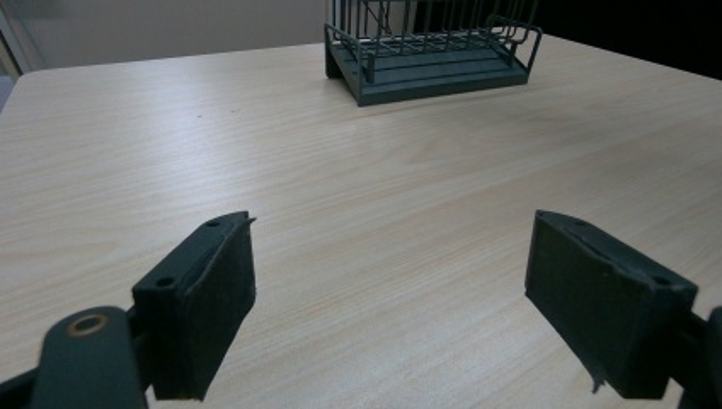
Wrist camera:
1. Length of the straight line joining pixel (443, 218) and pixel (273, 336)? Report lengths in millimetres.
roughly 130 millimetres
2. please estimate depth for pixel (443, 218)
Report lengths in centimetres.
roughly 23.9 centimetres
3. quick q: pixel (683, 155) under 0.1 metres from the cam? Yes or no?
no
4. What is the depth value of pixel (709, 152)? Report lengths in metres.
roughly 0.337 metres
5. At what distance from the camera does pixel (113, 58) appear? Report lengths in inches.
roughly 56.0 inches
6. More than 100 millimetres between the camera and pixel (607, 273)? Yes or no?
no
